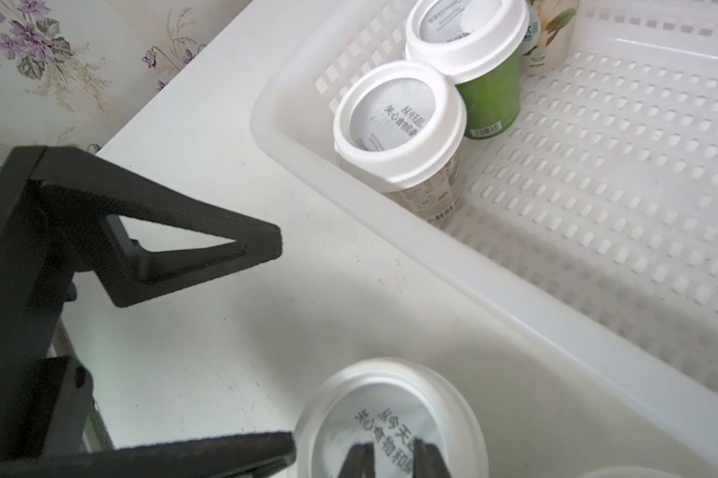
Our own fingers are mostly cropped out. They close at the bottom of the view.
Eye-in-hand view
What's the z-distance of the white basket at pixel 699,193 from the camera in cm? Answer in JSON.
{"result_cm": 21.3}

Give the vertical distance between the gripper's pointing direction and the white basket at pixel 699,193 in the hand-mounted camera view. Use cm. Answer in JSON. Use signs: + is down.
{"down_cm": -1.6}

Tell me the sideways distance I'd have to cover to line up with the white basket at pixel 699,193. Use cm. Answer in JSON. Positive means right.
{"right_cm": 17.3}

